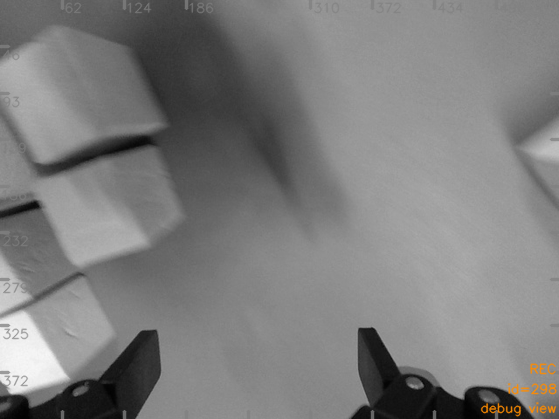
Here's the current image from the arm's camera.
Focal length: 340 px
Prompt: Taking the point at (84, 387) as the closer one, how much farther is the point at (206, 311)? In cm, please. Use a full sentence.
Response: Compared with the point at (84, 387), the point at (206, 311) is farther from the lens by 18.6 centimetres.

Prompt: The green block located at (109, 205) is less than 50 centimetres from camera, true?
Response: yes

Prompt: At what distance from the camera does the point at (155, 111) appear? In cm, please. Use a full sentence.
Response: From the lens, the point at (155, 111) is about 24.8 centimetres away.

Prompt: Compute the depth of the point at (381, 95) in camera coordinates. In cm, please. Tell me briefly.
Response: The point at (381, 95) is at a depth of 22.6 centimetres.

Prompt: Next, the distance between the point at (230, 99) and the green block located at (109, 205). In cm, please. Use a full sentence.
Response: Measured in 3D, the distance from the point at (230, 99) to the green block located at (109, 205) is 10.9 centimetres.

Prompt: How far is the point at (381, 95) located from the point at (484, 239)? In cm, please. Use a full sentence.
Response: A string stretched from the point at (381, 95) to the point at (484, 239) would measure 12.7 centimetres.

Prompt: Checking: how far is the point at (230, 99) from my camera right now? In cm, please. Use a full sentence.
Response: The estimated depth of the point at (230, 99) from the camera is 24.1 centimetres.

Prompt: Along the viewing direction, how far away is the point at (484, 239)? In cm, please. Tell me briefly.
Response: The point at (484, 239) sits 24.1 centimetres from the camera.

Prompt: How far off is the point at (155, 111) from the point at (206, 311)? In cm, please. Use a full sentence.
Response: The actual distance between the point at (206, 311) and the point at (155, 111) is close to 16.7 centimetres.

